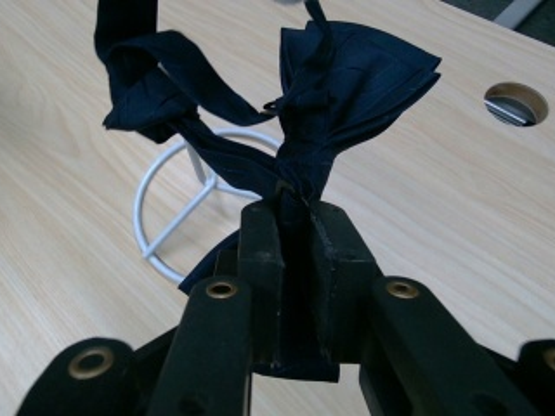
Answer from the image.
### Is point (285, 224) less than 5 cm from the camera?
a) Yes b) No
b) No

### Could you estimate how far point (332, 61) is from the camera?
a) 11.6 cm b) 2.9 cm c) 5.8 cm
a) 11.6 cm

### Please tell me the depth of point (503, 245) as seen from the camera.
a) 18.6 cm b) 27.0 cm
b) 27.0 cm

